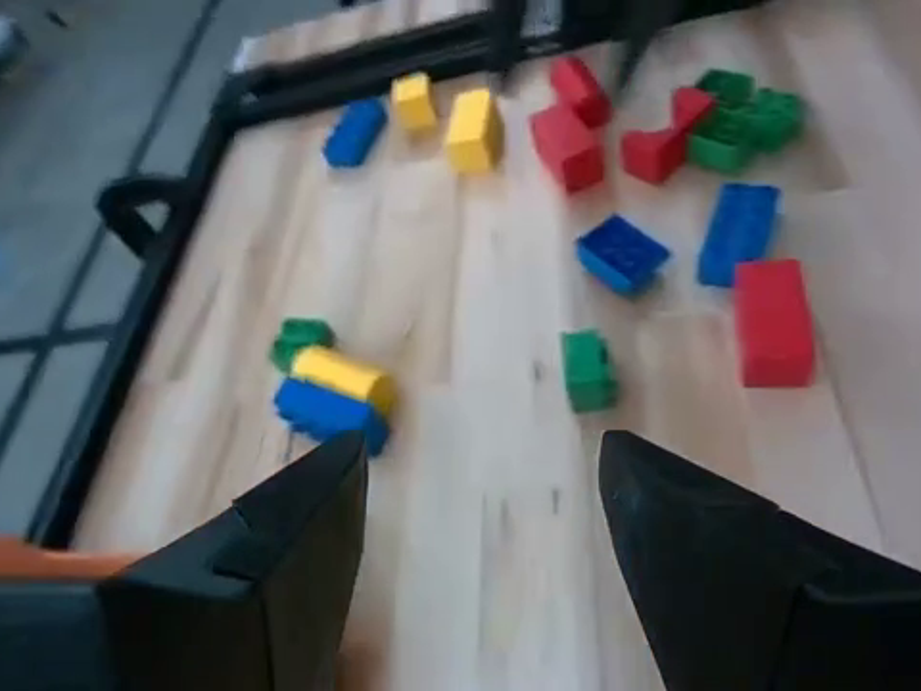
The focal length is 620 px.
Counting the green block @ [591, 386] and the blue block @ [741, 223], how many lie further left in the image than the blue block @ [741, 223]: one or none?
Options: none | one
Answer:
one
With a barrier placed midway between the blue block @ [741, 223] and the green block @ [591, 386], which side of it in the image, left or right, would the arm reach to grab the blue block @ [741, 223]?
Options: left | right
Answer:
right
